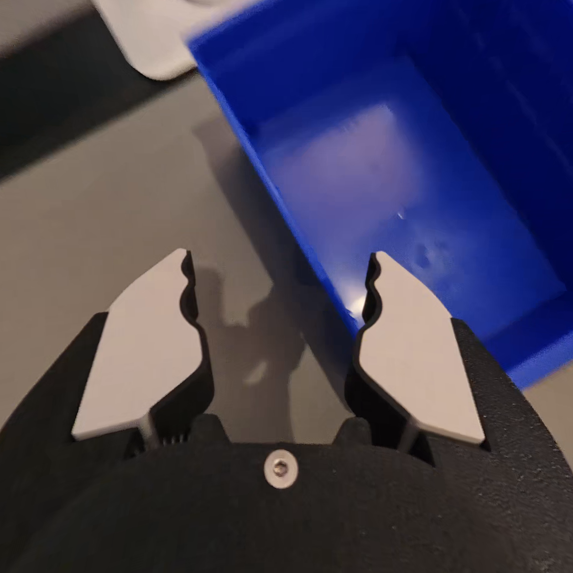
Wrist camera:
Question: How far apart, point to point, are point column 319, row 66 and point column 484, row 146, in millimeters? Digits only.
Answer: 161

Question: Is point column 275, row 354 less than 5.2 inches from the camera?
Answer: no

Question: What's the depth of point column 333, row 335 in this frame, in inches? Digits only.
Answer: 10.0

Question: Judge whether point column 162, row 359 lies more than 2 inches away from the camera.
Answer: yes

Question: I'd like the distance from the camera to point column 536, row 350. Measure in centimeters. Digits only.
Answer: 20.3

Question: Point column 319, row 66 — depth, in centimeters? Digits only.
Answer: 22.5

